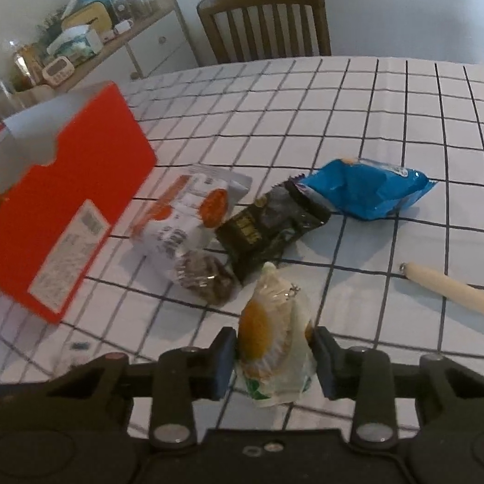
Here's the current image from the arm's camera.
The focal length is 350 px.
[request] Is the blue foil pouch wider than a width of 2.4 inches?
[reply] No.
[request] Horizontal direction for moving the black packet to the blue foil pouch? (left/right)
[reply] Right.
